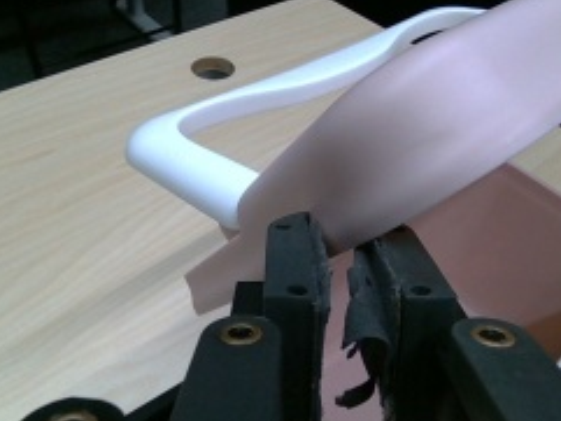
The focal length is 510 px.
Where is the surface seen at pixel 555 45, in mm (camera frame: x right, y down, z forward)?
(50, -30, 91)

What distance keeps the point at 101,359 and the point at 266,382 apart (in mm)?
304

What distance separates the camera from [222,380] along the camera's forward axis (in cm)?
6.2

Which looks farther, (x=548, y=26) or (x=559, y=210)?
(x=559, y=210)

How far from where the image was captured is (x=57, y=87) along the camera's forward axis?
0.536 meters

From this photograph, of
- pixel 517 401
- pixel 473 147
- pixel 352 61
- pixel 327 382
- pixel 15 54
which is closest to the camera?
pixel 517 401

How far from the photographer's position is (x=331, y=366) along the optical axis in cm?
33.2

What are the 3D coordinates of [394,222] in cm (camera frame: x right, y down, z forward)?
(2.2, 0.2, 9.8)

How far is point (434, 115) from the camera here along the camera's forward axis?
0.286 ft

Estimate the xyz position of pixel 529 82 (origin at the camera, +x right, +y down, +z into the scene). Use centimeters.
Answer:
(4.4, -2.2, 8.8)

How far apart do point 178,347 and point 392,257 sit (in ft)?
0.916

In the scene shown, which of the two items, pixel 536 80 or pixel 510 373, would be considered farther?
pixel 536 80

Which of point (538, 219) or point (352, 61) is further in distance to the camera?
point (538, 219)

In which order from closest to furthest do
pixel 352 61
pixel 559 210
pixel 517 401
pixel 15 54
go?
1. pixel 517 401
2. pixel 352 61
3. pixel 559 210
4. pixel 15 54

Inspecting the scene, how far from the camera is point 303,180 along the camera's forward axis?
0.111m

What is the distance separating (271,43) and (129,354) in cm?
43.7

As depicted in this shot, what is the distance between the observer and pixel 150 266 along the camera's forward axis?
0.387 metres

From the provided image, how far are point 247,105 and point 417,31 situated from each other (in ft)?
0.340

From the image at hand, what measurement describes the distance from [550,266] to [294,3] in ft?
1.775

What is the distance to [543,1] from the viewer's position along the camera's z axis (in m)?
0.095

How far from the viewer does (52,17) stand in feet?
6.147

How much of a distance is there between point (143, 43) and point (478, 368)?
73.81 inches

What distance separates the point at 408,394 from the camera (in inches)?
3.04
